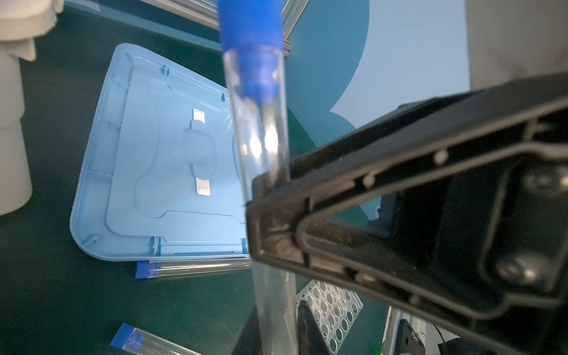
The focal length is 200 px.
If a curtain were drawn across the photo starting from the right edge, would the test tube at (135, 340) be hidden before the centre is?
no
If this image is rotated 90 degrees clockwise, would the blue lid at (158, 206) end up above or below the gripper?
above
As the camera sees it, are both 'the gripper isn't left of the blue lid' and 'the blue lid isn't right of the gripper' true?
yes
